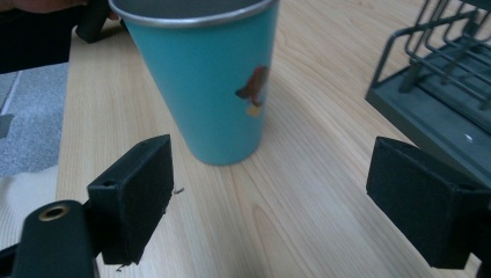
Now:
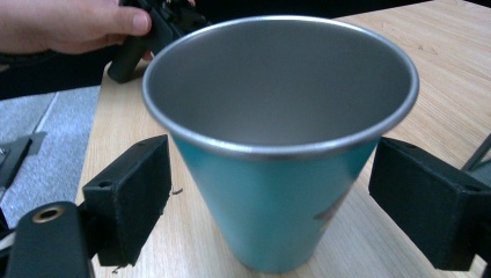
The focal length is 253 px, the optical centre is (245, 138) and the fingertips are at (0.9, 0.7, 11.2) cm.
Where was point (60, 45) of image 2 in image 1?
[27, 4]
